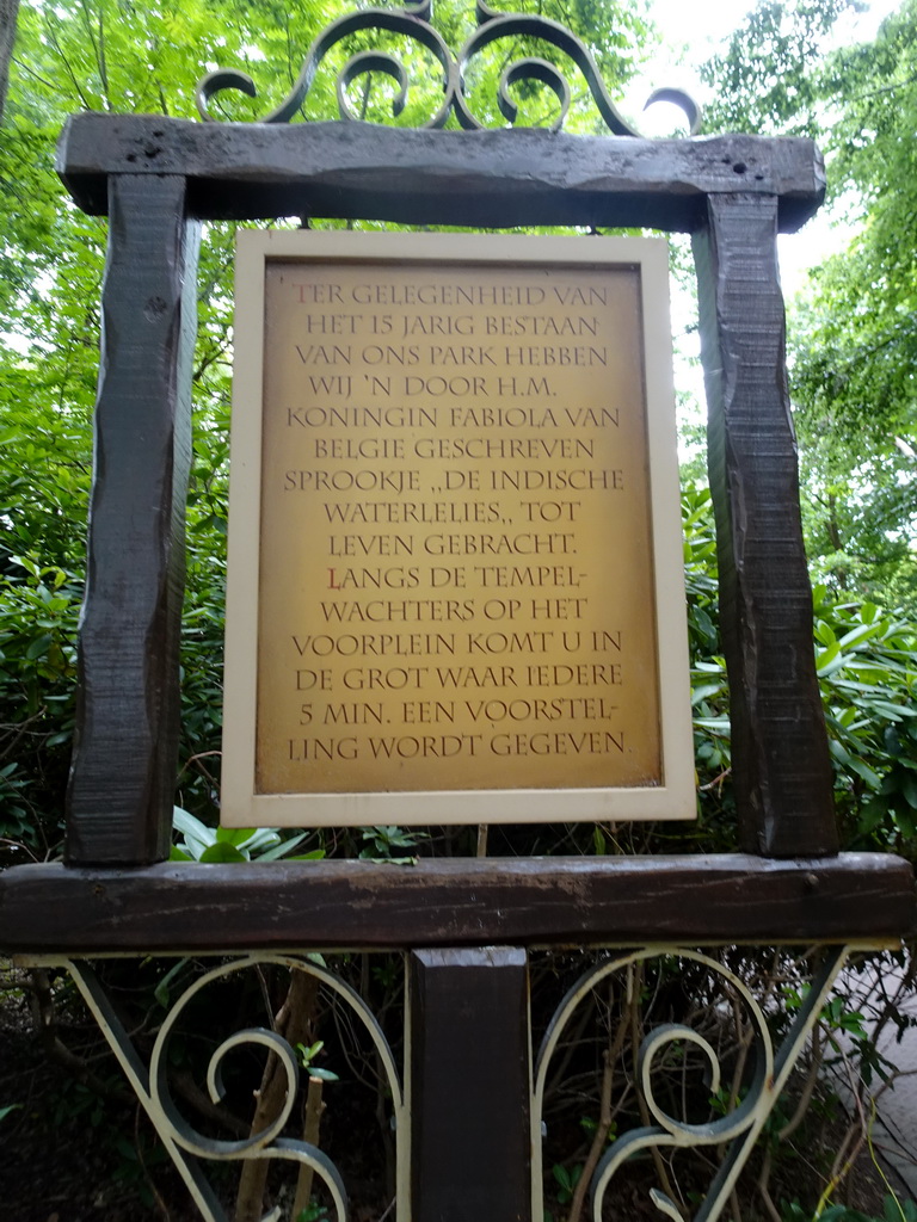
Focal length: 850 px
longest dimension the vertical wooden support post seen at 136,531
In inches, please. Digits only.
35.1
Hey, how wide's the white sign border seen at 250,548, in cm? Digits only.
60.4
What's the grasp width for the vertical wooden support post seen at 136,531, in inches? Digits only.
4.5
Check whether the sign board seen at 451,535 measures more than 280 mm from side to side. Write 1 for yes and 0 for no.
1
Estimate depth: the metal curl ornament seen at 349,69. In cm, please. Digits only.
123.9
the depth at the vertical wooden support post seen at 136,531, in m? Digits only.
1.098
